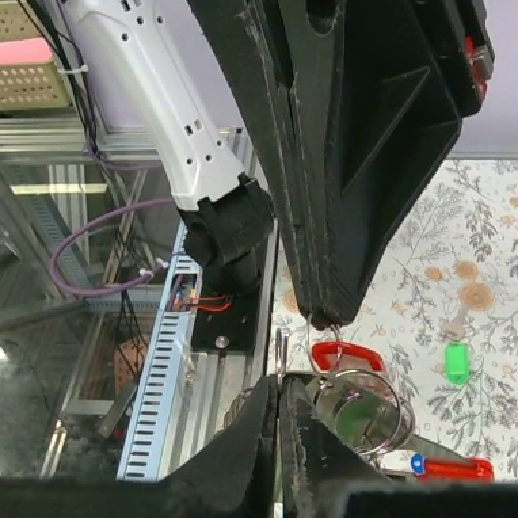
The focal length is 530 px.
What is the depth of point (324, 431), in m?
0.102
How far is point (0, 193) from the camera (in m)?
0.764
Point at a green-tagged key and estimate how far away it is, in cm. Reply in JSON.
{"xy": [456, 351], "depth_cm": 56.2}
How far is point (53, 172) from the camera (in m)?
0.782
